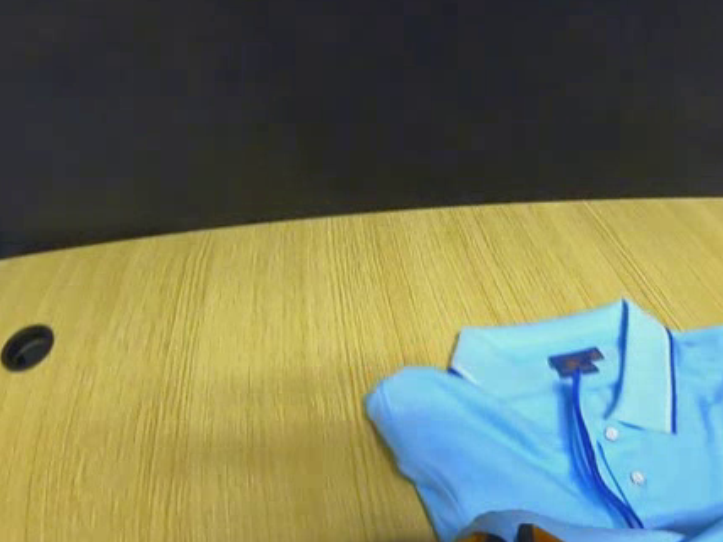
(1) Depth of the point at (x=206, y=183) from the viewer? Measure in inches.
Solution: 19.0
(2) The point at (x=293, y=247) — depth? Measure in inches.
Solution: 19.4
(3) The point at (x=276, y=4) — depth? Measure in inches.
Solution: 14.1
